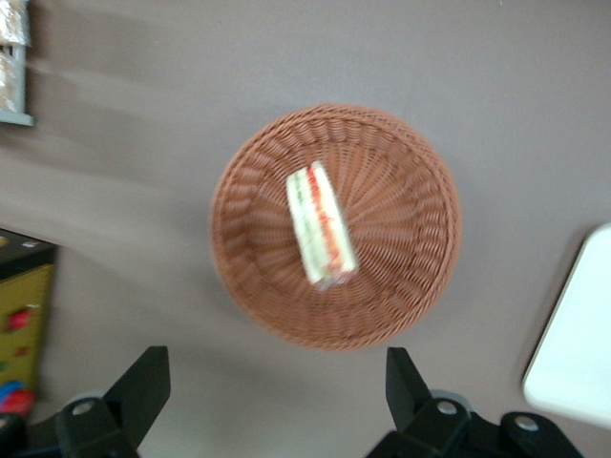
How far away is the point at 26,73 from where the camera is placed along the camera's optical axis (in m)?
0.463

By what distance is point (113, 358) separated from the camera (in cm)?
53.4

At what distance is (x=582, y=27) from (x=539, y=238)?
0.254 meters

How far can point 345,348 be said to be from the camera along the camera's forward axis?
462 millimetres

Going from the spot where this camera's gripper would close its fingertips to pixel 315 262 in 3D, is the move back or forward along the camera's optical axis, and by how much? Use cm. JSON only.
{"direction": "forward", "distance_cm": 20.7}

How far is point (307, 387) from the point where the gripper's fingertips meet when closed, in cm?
40.7

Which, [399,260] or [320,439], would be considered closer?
[399,260]

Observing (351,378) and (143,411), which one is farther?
(351,378)

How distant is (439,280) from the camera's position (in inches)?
17.22

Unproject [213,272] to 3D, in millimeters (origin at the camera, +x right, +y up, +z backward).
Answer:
(-129, -52, -506)

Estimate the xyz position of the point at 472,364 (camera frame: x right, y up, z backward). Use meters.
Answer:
(0.231, -0.185, -0.519)

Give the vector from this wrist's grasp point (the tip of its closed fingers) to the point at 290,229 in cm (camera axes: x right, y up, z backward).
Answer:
(-1.0, 5.8, -31.5)

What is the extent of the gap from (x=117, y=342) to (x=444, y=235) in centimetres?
47.0

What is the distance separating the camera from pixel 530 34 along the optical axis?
43.8cm

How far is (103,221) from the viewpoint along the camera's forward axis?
49.7 cm

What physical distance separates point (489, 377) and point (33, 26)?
75.2cm

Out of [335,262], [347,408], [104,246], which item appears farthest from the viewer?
[347,408]

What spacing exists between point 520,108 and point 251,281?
398 millimetres

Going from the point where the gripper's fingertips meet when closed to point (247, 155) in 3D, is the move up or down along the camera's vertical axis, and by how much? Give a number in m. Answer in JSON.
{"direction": "up", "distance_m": 0.142}

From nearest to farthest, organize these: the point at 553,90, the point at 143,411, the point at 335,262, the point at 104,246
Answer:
1. the point at 143,411
2. the point at 335,262
3. the point at 553,90
4. the point at 104,246

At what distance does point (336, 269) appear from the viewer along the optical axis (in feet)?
1.200

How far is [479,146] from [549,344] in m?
0.290

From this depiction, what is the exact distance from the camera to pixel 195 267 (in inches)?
19.90

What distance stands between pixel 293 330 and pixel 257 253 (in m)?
0.109

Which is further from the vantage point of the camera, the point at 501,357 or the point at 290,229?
the point at 501,357

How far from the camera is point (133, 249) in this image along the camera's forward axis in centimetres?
50.3

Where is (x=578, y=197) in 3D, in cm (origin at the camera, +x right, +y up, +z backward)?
(34.7, 4.7, -47.2)
